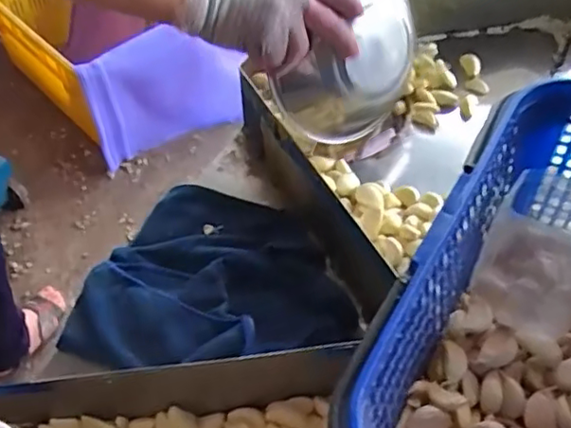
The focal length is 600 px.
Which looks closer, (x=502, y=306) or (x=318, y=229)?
(x=502, y=306)

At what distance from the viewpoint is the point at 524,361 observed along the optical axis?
17.24 inches

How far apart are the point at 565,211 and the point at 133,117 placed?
4.206ft

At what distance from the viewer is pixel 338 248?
58.7 cm

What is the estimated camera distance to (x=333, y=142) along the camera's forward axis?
0.662m

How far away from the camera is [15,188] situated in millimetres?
1481

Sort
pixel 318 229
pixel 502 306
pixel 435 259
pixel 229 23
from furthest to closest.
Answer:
pixel 318 229
pixel 229 23
pixel 502 306
pixel 435 259

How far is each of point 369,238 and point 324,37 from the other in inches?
7.73

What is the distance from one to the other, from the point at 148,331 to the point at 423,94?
0.417 m

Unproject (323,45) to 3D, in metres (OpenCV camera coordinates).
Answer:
(0.036, -0.162, 0.575)

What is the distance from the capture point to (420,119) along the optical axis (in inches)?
27.21

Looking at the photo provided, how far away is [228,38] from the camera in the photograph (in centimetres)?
53.2

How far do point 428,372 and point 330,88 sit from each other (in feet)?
0.990

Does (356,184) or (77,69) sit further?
(77,69)

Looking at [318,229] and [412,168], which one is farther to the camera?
[412,168]

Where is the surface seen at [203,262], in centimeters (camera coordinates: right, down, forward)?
(-7.6, 4.5, 55.3)

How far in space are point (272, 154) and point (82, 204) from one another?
3.612ft

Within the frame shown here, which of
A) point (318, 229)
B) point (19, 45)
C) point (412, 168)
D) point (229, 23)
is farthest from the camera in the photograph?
point (19, 45)

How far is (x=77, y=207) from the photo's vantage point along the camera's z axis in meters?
1.571

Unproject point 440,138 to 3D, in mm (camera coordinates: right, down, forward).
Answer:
(176, -86, 684)

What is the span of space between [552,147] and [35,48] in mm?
1435

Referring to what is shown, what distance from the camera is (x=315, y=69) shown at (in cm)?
59.4

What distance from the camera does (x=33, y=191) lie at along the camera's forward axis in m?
1.575
